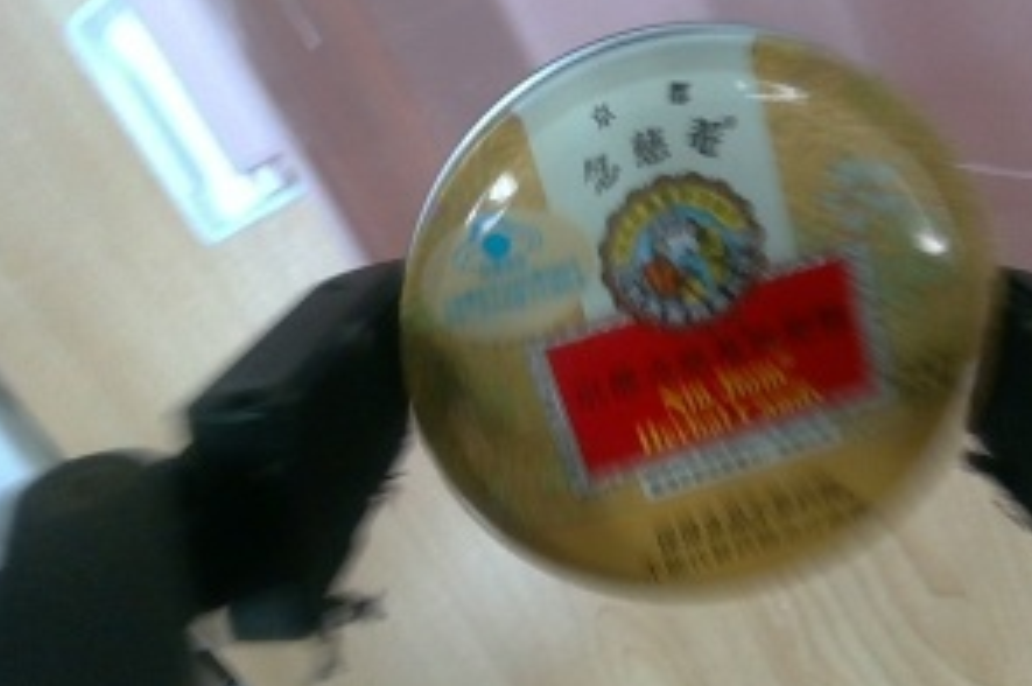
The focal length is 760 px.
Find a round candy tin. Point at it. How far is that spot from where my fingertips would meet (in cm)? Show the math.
Where the fingertips would meet: pixel (674, 334), depth ≈ 11.2 cm
Round candy tin: pixel (694, 309), depth ≈ 8.3 cm
Forward = object depth − fingertip depth = 8.3 − 11.2 = -2.9 cm
Right of the fingertips ≈ 0.0 cm
Down from the fingertips ≈ -0.5 cm
Straight-line distance = √(forward² + right² + down²) = √((-2.9)² + 0.0² + (-0.5)²) = 2.9 cm
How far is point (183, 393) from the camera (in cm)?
25.2
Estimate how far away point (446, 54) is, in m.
0.24
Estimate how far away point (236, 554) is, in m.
0.07
